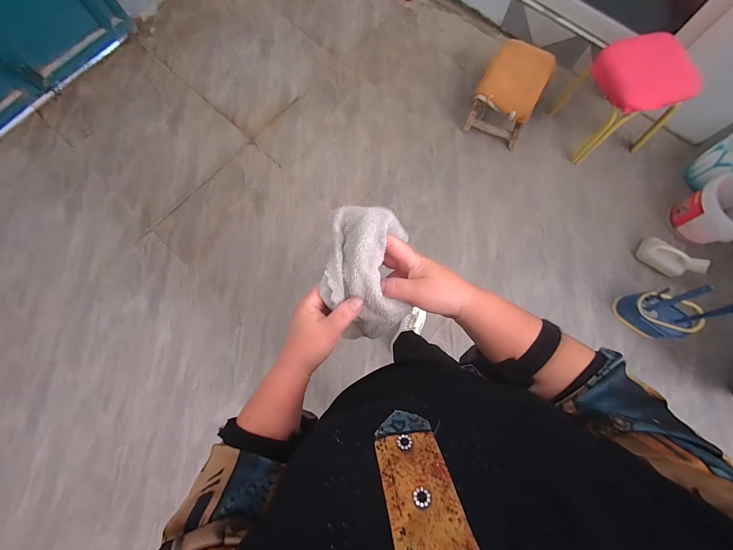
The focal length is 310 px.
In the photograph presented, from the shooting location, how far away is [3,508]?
1.03m

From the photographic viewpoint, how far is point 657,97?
3.371ft

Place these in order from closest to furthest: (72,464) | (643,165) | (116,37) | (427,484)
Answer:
(427,484)
(72,464)
(643,165)
(116,37)

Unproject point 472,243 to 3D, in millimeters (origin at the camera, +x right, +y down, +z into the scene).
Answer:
(426, -128, 1244)

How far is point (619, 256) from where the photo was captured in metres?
1.19

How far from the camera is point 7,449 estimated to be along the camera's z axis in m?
1.07

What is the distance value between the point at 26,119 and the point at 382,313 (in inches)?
75.88

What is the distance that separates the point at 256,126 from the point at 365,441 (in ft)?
4.90

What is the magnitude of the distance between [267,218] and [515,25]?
141.9cm

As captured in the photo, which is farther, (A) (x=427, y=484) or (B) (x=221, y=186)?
(B) (x=221, y=186)

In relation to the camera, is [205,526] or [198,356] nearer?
[205,526]

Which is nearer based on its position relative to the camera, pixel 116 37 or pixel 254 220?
pixel 254 220

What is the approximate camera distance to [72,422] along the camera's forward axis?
1099 mm

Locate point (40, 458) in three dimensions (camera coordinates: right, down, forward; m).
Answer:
(-1.126, 0.633, 1.067)

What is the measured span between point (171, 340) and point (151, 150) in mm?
844

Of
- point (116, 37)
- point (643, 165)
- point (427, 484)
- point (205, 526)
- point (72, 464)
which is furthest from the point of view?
point (116, 37)

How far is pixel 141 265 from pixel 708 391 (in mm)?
2111

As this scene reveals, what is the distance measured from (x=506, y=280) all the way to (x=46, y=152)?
200.6 cm

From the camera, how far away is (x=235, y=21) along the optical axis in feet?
5.02

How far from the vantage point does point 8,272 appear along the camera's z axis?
1200 mm

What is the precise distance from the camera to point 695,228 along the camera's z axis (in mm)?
1150

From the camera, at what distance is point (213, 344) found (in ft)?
3.86

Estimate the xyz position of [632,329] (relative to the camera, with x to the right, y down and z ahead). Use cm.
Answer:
(96.3, 19.9, 112.1)
